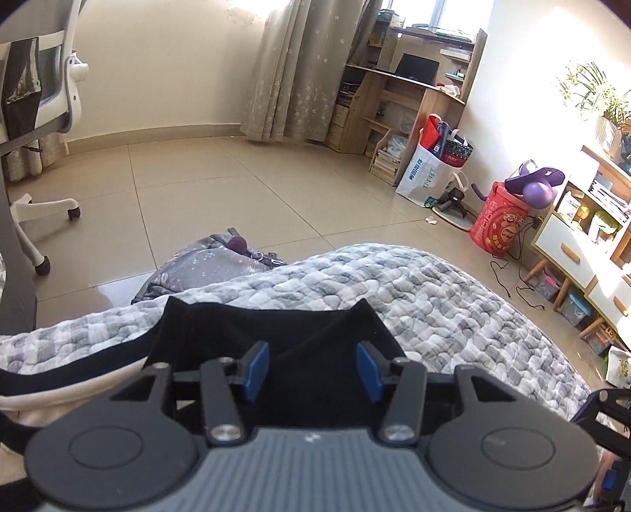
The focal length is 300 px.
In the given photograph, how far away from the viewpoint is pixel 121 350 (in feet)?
0.48

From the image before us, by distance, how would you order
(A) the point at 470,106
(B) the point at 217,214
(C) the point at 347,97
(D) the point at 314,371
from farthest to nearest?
(C) the point at 347,97
(A) the point at 470,106
(B) the point at 217,214
(D) the point at 314,371

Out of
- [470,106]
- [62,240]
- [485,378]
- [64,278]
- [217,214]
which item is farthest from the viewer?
[470,106]

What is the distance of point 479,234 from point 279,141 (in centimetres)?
147.4

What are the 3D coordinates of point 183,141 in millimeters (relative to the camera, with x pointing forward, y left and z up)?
(1640, 832, 883)

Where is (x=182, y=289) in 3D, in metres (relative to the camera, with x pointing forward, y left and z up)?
(0.501, 0.235, -0.022)

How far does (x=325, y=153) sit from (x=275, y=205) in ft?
3.36

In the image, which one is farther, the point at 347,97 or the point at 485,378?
the point at 347,97

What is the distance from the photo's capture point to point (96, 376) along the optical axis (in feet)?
0.42

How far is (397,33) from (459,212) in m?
1.60

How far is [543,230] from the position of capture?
1.09 m

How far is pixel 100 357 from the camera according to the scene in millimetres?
139

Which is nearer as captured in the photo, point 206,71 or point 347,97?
point 206,71

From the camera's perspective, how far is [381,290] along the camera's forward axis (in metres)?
0.26

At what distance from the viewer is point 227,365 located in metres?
0.10

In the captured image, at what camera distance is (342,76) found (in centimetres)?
186.0

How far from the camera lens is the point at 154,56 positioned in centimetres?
123.0

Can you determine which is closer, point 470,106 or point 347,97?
point 470,106

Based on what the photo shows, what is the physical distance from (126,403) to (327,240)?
105.5 centimetres

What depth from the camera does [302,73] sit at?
1.65 m

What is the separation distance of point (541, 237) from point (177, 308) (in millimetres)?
1547

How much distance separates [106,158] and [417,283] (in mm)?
1763

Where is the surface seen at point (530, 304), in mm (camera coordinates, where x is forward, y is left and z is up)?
(1109, -1034, -128)
